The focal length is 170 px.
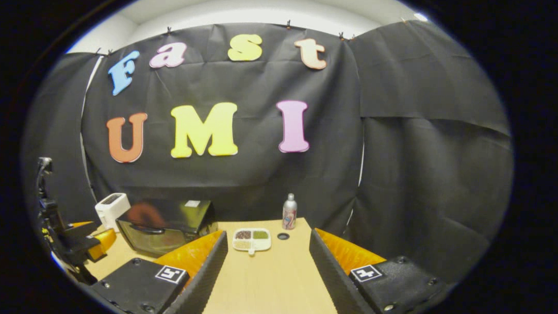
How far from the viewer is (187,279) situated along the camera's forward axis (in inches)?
2.18

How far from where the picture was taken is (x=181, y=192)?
0.740 meters

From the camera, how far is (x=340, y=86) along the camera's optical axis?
37.71 inches

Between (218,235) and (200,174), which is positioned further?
(200,174)

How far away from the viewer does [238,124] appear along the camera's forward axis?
834mm

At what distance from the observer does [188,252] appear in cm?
8.8

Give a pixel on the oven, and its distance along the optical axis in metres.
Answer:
(164, 226), 0.378 metres

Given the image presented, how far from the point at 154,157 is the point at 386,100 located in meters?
1.299

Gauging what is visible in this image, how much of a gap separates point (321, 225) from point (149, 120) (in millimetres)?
1266

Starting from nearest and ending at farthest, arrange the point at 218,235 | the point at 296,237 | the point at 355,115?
the point at 218,235
the point at 296,237
the point at 355,115

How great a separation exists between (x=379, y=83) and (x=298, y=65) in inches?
20.23

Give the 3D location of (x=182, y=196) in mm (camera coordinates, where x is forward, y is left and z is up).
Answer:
(742, 499, -225)

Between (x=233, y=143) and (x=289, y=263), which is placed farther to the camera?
(x=233, y=143)

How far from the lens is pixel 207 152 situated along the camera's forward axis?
79.4 centimetres

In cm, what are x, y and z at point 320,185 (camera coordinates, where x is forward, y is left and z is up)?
(96.5, -25.1, -19.2)

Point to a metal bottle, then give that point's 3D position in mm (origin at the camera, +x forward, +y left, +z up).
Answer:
[289, 212], at (720, -51, -283)

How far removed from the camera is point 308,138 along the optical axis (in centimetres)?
93.1

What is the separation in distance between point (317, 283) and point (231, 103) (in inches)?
38.32

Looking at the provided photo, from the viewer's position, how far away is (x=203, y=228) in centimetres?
44.6
